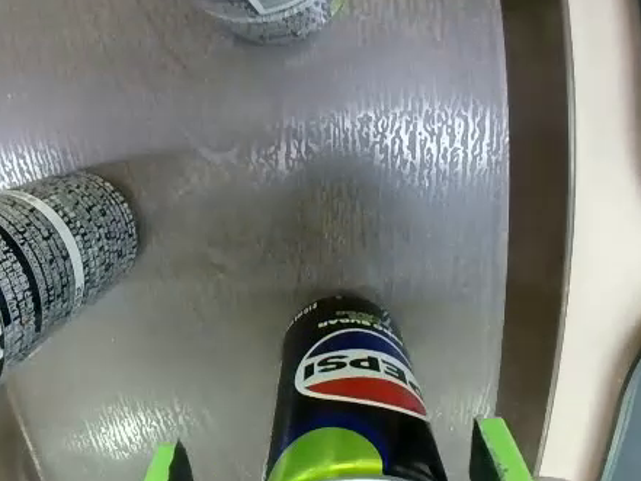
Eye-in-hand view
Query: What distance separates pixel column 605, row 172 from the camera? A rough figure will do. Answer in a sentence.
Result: Relative to the camera, pixel column 605, row 172 sits at a depth of 21 cm.
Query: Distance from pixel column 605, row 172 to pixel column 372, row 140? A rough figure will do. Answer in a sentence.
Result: Measured in 3D, the distance from pixel column 372, row 140 to pixel column 605, row 172 is 10 cm.
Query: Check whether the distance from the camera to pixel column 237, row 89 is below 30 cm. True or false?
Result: True
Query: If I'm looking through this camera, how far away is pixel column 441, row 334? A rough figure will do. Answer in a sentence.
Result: From the lens, pixel column 441, row 334 is about 23 cm away.
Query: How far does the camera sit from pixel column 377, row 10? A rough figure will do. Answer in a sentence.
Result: From where the picture was taken, pixel column 377, row 10 is about 19 cm away.
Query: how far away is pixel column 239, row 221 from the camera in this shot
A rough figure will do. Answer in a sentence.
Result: In camera coordinates, pixel column 239, row 221 has a depth of 21 cm.
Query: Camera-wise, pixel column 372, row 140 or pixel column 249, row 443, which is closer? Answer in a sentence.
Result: When pixel column 372, row 140 and pixel column 249, row 443 are compared by distance to the camera, the closer is pixel column 372, row 140.
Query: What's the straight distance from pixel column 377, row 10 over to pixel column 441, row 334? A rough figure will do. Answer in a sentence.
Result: From pixel column 377, row 10 to pixel column 441, row 334 it is 14 cm.
